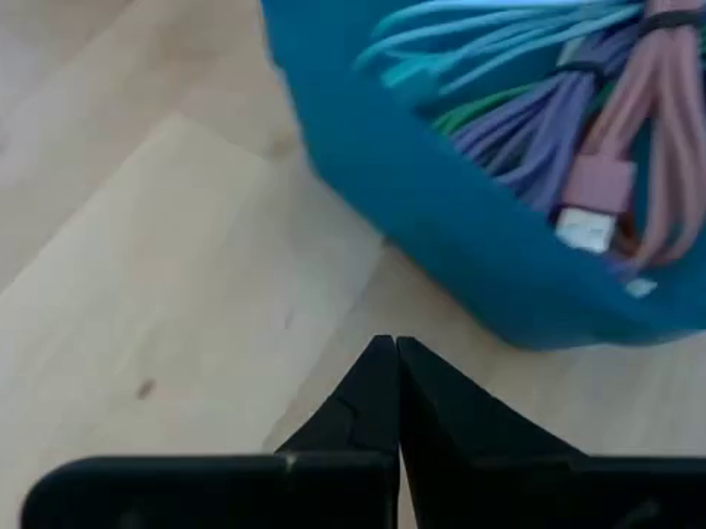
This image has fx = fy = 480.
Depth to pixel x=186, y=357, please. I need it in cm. About 13.9 centimeters
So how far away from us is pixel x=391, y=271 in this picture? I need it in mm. About 153 millimeters
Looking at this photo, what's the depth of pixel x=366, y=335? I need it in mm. About 145 millimeters
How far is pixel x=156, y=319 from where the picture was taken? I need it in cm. About 14.3 centimeters
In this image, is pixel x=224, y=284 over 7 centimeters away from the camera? Yes
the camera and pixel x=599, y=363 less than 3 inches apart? No
